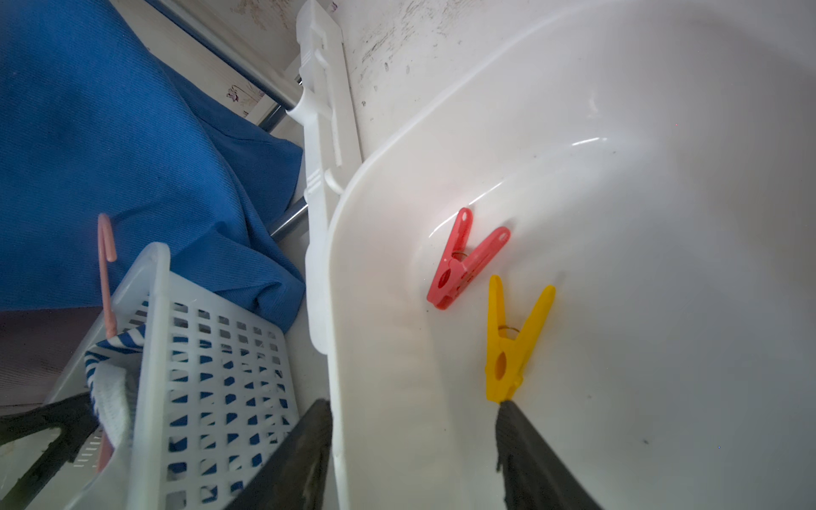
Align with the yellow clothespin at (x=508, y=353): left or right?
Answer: right
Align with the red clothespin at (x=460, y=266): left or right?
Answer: right
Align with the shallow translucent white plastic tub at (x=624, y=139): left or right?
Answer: right
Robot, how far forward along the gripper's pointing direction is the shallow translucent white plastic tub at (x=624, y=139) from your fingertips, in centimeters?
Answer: about 7.9 cm
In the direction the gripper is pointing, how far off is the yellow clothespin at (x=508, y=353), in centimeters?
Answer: about 3.7 cm
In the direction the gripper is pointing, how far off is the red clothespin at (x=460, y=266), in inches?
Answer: about 3.0 in
